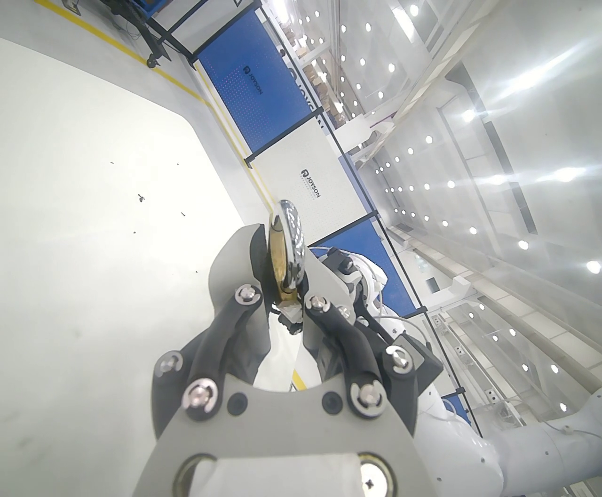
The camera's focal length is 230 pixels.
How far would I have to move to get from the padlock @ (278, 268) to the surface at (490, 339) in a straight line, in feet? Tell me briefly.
approx 23.8 feet
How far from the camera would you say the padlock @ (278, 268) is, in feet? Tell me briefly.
It's about 0.4 feet away.
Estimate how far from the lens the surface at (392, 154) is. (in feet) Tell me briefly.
I'd say 20.7 feet.
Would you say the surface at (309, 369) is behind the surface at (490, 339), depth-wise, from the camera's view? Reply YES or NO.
NO
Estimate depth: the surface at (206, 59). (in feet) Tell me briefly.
Estimated at 8.9 feet.
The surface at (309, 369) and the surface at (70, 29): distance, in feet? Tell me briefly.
Around 9.5 feet.
